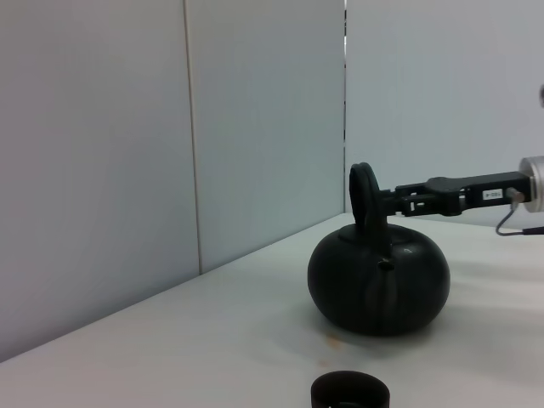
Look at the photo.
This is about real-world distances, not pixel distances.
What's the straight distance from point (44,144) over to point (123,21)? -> approx. 15.4 centimeters
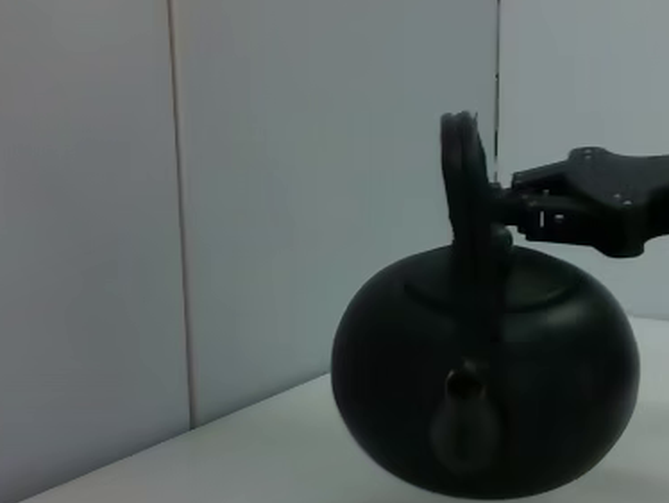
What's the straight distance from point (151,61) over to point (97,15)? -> approx. 4.5 centimeters
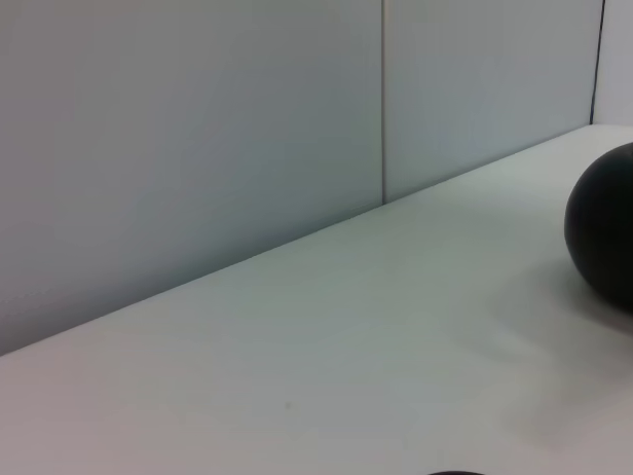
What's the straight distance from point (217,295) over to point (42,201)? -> approx. 11.9 centimeters
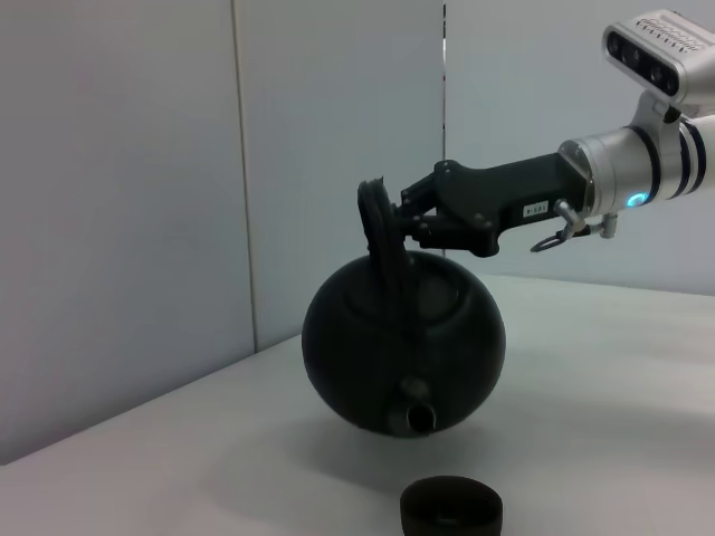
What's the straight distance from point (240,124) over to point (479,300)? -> approx. 31.6 centimeters
